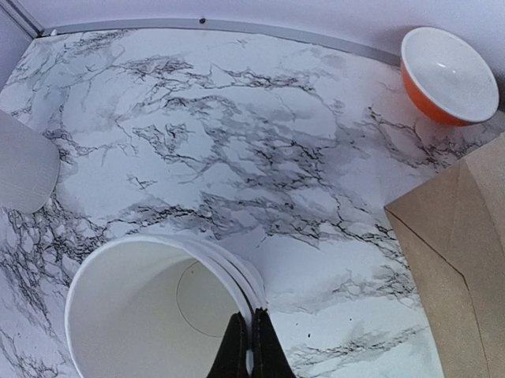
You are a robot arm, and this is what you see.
1. how far r the fingers from the orange-and-white bowl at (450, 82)
(in mm) Leave out the unit.
309
